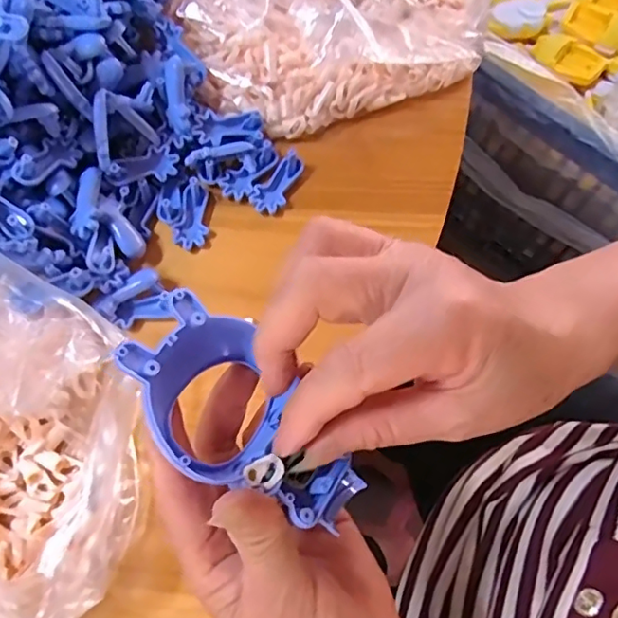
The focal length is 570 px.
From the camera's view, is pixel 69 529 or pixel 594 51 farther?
pixel 594 51

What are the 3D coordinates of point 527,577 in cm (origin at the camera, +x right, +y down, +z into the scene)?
(11.7, 14.3, 30.4)

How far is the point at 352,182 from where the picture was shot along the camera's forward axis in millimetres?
332

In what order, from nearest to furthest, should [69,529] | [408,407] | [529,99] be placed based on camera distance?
[408,407] < [69,529] < [529,99]

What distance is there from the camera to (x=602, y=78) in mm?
896

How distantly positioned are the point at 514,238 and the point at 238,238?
0.840m

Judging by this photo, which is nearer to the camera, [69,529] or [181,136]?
[69,529]

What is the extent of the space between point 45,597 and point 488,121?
32.74 inches

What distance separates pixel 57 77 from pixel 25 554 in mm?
231

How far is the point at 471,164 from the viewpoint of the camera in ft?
2.800

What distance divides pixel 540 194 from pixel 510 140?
0.113 m

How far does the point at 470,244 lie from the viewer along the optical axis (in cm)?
112.1

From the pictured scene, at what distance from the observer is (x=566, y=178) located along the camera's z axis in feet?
2.728

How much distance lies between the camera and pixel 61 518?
0.257 metres

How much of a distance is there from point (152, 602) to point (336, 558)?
0.090m

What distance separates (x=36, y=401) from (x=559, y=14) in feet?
3.235

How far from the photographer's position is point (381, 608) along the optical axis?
0.228 metres

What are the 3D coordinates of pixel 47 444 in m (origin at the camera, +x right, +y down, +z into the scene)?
(-0.124, 0.064, 0.272)

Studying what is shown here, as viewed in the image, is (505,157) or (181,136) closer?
(181,136)

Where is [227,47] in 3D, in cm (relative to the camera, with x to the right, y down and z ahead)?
(-4.9, -15.7, 34.2)

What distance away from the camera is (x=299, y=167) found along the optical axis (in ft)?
1.086

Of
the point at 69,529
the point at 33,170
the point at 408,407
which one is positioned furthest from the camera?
the point at 33,170

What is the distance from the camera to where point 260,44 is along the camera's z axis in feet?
1.107
